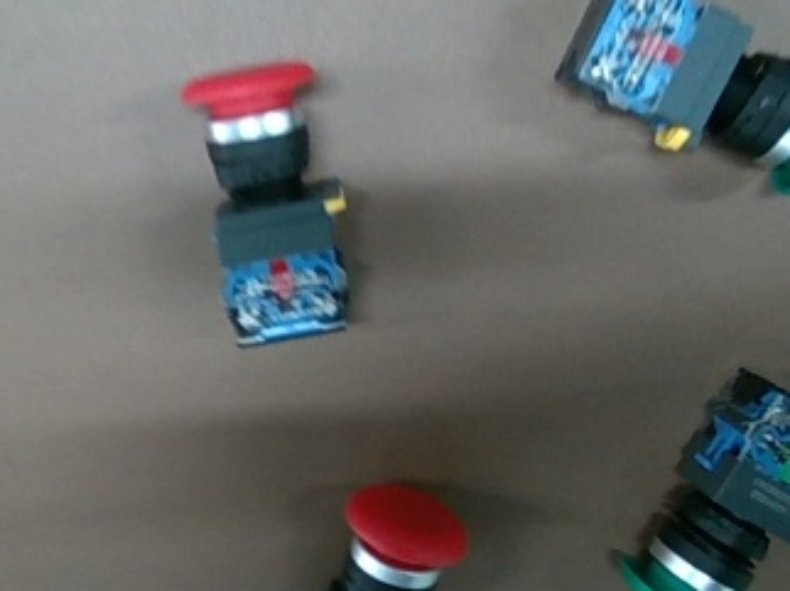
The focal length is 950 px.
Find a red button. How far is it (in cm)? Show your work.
Pixel: (408, 530)
Edge pixels: (352, 501), (462, 555)
Apparent span = sqrt((462 - 352)**2 + (555 - 501)**2) = 123 px
Physical span ~ 3.8 cm
Depth = focal length * physical span / apparent span = 950 * 3.8 / 123 = 29.3 cm
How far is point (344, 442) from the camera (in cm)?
31.5
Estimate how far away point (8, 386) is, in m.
0.314
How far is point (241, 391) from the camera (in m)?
0.312
